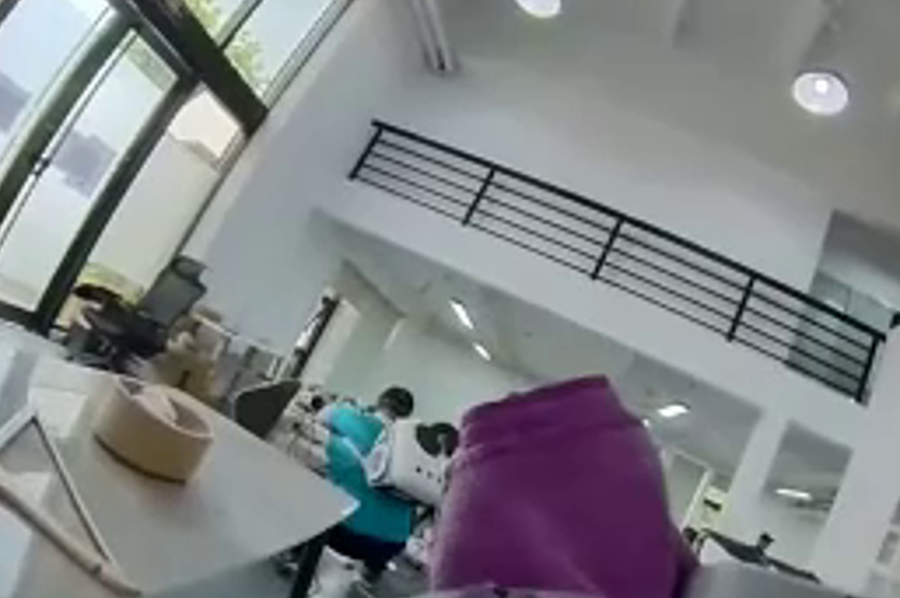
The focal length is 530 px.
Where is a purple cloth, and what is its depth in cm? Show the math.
Pixel: (551, 501)
Endpoints: (448, 473), (663, 500)
Apparent size = sqrt((663 - 448)^2 + (500 - 473)^2) = 217 px
True size ≈ 6.0 cm
Distance from the camera = focal length * true size / apparent size = 530 * 6.0 / 217 = 14.7 cm
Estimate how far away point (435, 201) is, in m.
5.880
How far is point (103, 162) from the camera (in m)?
3.540
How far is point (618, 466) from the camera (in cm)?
14.0
